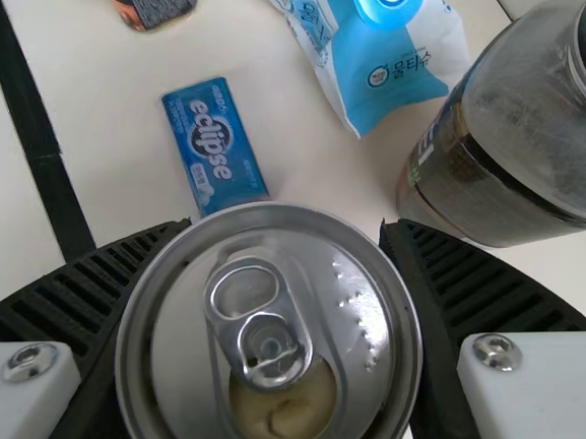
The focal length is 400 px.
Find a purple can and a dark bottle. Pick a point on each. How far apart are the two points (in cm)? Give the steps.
Purple can: at (271, 331), depth ≈ 7.5 cm
Dark bottle: at (520, 128), depth ≈ 11.8 cm
Gap across the image ≈ 8.3 cm
Depth gap = 11.8 - 7.5 = 4.3 cm
Distance = √(gap across the image² + depth gap²) = √(8.3² + 4.3²) = 9.3 cm
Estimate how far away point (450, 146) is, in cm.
14.0
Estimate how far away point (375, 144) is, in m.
0.25
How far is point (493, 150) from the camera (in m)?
0.12
